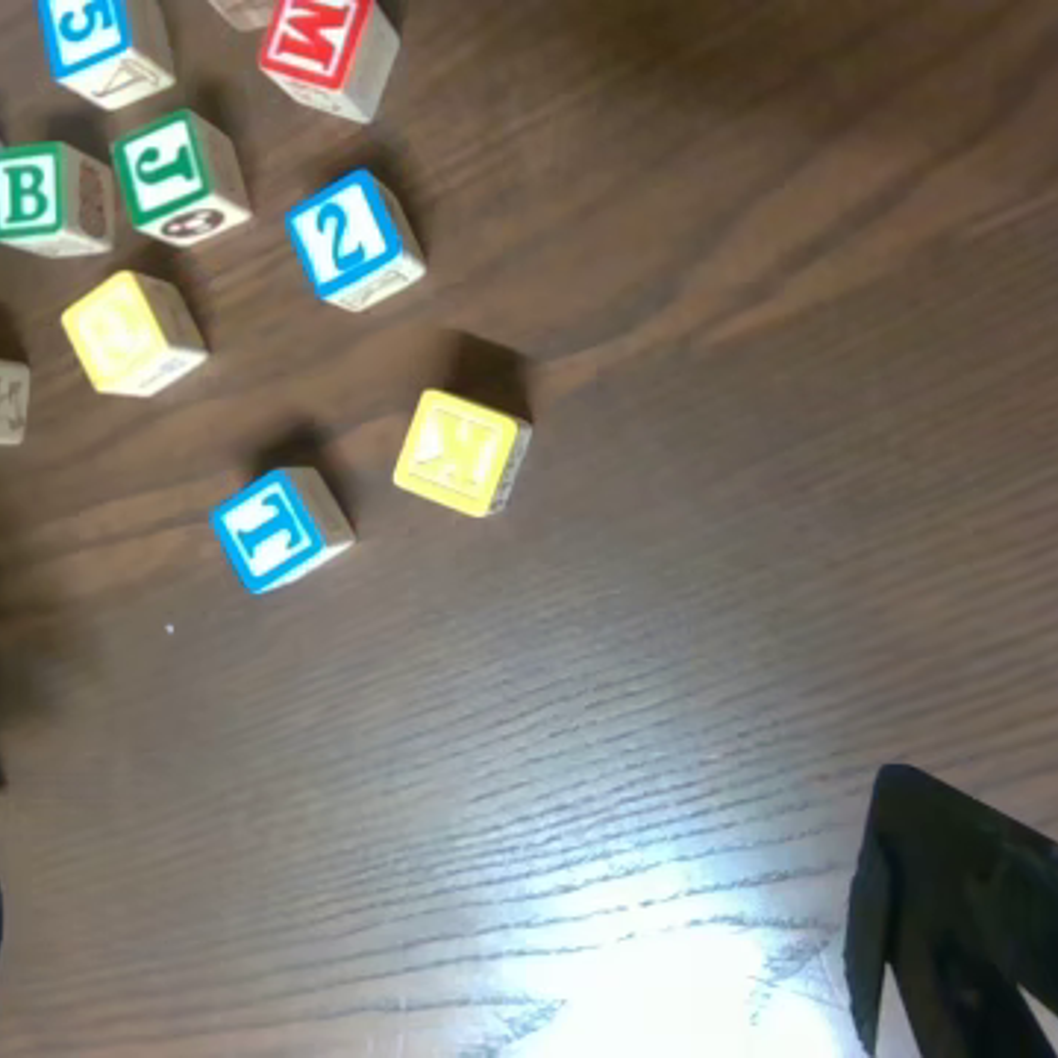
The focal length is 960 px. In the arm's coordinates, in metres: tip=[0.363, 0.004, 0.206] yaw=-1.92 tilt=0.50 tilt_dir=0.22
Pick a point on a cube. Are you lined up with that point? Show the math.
Cube: pixel (177, 160)
Going straight down, the gripper lands at: (596, 624)
Gap right in the image: about -0.128 m
Gap up in the image: about 0.146 m
Image right, in the arm's axes = (cos(yaw), sin(yaw)) = (cos(-1.92), sin(-1.92)) = (-0.342, -0.940)
Image up, in the arm's axes = (-sin(yaw), cos(yaw)) = (0.940, -0.342)
Move = gap right * image right + gap up * image up = -0.128 * (-0.342, -0.940) + 0.146 * (0.940, -0.342) = (0.181, 0.070) m
New position = tip + move = (0.363, 0.004) + (0.181, 0.070) = (0.544, 0.074) m
Distance to move = sqrt(0.181^2 + 0.070^2) = 0.194 m
Lined up (within 0.02 m)? 0.194 >= 0.02, so no
